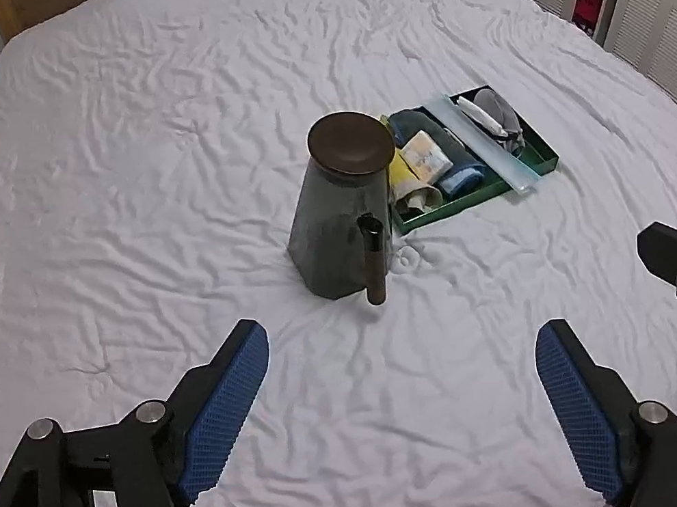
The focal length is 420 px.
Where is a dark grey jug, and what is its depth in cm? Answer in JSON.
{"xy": [340, 238], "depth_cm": 45.1}
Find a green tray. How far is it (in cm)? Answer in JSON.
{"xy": [537, 154], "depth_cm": 65.1}
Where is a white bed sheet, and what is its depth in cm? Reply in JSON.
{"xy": [401, 472], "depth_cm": 39.3}
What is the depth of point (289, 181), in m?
0.629
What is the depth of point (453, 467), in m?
0.397
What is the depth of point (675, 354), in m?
0.463
